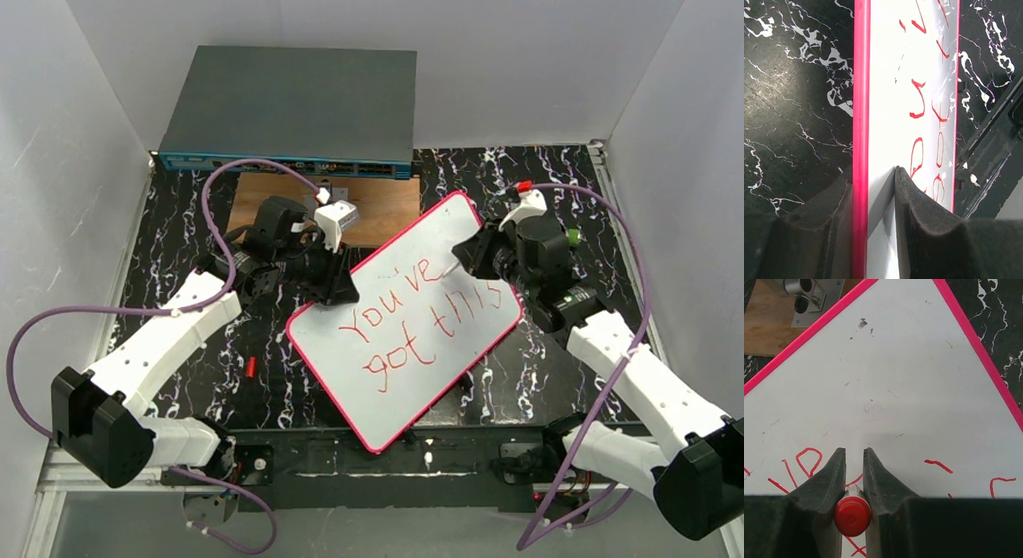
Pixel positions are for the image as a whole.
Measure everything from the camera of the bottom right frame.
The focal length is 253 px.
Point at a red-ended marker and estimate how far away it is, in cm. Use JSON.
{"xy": [853, 514], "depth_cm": 8.5}
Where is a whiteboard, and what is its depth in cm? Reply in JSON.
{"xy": [890, 383], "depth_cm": 17.9}
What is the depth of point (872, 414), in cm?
18.8
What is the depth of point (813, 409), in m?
0.188
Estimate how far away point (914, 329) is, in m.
0.163
